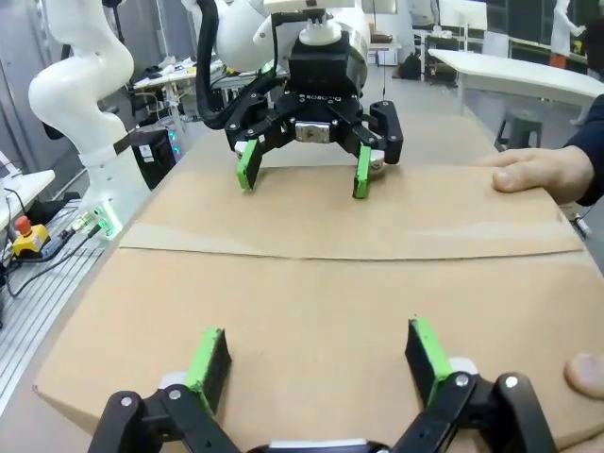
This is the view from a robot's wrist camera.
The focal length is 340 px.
What's the front-to-back distance from point <487, 60> to point <581, 228>, relative to the camera?
A: 0.250m
B: 0.171m

A

Could you estimate how far point <289, 109> is from the camera?
A: 0.573m
B: 1.153m
C: 0.285m

C

What distance separates point <320, 74> from the camera?
A: 0.566m
B: 0.274m

B

